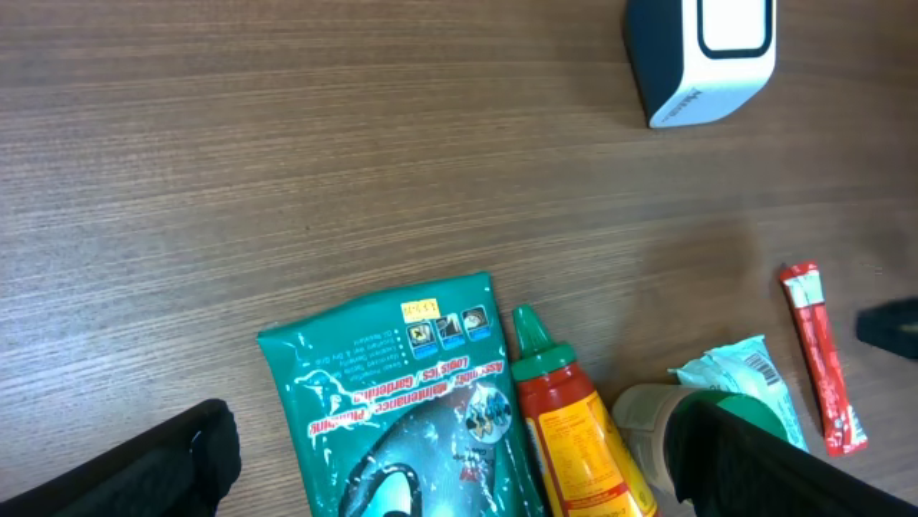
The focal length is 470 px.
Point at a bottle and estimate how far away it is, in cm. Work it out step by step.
Pixel: (591, 474)
Endpoints: (532, 440), (602, 403)
Size in the image = sqrt((602 - 532)^2 + (440 - 403)^2) = 79 px
Actual size: about 4.6 cm
Distance from the camera = focal length * actual size / size in the image = 470 * 4.6 / 79 = 27.4 cm
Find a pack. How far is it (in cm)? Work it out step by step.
Pixel: (390, 368)
Endpoints: (294, 443), (512, 392)
Size in the image = sqrt((512 - 294)^2 + (443 - 392)^2) = 224 px
Actual size: about 12.6 cm
Distance from the camera = focal length * actual size / size in the image = 470 * 12.6 / 224 = 26.4 cm
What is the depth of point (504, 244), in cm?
31.9
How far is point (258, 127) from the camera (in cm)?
28.7
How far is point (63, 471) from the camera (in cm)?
22.9
